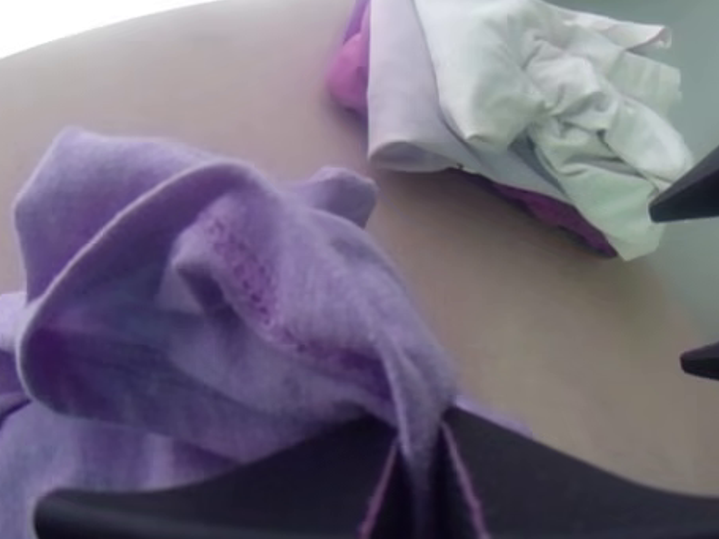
What's the camera's distance to the t-shirt at (x=171, y=266)? Use a full sentence.
Answer:
Measured from the camera, the t-shirt at (x=171, y=266) is 10.9 cm away.
What's the camera's distance to the spot at (x=346, y=315)? Use a full sentence.
Answer:
Measured from the camera, the spot at (x=346, y=315) is 10.0 cm away.
What's the camera's distance to the spot at (x=381, y=144)? Use a full sentence.
Answer:
Measured from the camera, the spot at (x=381, y=144) is 35.3 cm away.
What's the camera's distance to the spot at (x=357, y=345)? Use a full sentence.
Answer:
Measured from the camera, the spot at (x=357, y=345) is 9.9 cm away.
What's the camera's distance to the spot at (x=277, y=350)? Use a full sentence.
Answer:
Measured from the camera, the spot at (x=277, y=350) is 10.3 cm away.
What's the camera's distance to the spot at (x=395, y=444)? Use a full sentence.
Answer:
Measured from the camera, the spot at (x=395, y=444) is 8.0 cm away.
Guess how far the spot at (x=2, y=105) is from the lens. Use a full sentence.
Answer:
Seen from the camera, the spot at (x=2, y=105) lies at a depth of 26.1 cm.
What's the 3D distance the t-shirt at (x=171, y=266) to the spot at (x=277, y=350)? Use a full sentence.
Answer:
The spot at (x=277, y=350) lies at a distance from the t-shirt at (x=171, y=266) of about 2.9 cm.
